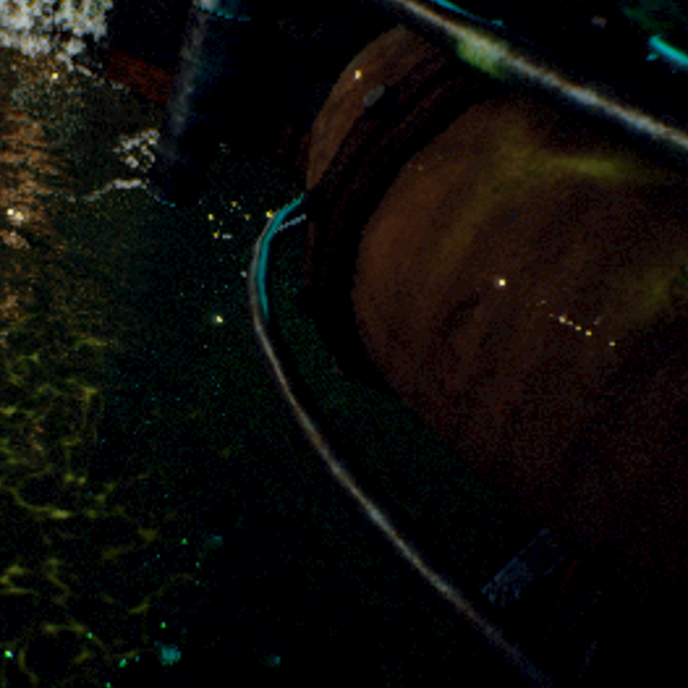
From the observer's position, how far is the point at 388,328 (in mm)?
2236

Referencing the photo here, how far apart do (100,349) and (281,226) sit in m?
9.92

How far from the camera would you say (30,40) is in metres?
12.8

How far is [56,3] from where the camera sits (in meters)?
12.5

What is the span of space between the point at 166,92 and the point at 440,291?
11064mm

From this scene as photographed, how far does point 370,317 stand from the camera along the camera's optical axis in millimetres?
2313

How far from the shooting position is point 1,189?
14.2 m

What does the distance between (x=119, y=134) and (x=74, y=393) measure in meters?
4.07

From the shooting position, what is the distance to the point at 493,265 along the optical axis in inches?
77.0

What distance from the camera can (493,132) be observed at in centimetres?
212

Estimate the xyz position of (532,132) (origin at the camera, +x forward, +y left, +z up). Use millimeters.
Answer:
(2073, -413, 486)

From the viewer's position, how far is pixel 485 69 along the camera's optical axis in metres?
1.85

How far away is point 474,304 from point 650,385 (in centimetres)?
42

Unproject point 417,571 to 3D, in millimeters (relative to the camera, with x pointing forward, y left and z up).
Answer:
(2023, -158, -542)

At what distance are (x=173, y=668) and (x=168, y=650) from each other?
511cm

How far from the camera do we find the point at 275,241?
11.1 ft

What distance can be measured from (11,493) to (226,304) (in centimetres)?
438

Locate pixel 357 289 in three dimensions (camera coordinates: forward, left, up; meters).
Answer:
(2.36, -0.02, 0.15)
